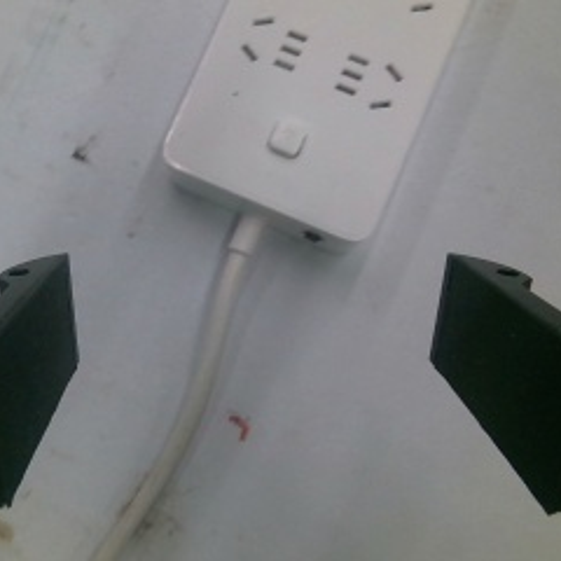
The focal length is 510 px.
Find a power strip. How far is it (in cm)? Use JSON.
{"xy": [307, 99], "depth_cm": 19.3}
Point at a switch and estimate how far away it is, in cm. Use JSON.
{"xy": [288, 136], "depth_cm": 18.9}
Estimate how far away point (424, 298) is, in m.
0.211
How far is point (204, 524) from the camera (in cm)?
20.5
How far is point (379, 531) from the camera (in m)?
0.202
